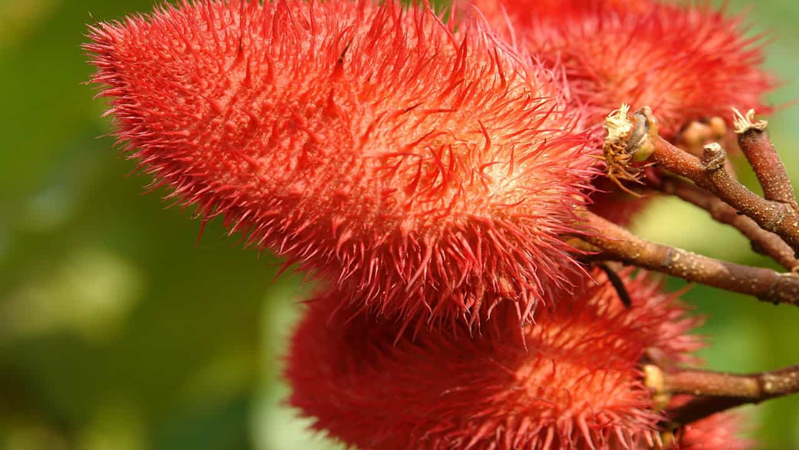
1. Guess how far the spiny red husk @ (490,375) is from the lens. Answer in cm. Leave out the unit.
11.9
